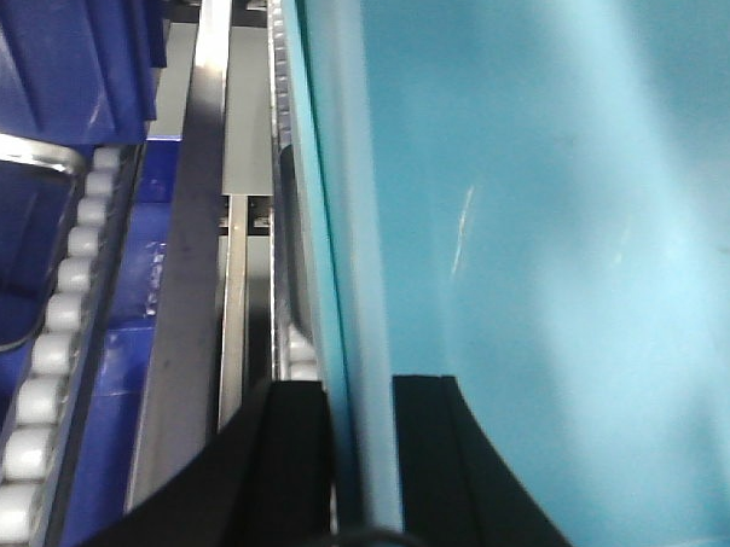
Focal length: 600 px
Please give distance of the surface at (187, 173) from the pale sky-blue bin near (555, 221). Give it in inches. 13.8 inches
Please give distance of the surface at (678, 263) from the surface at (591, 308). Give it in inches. 1.3 inches
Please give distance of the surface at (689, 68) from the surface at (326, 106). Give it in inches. 6.2 inches
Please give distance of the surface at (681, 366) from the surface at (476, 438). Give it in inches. 6.1 inches
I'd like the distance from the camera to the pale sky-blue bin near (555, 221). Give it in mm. 218 millimetres
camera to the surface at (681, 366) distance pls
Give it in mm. 217 millimetres
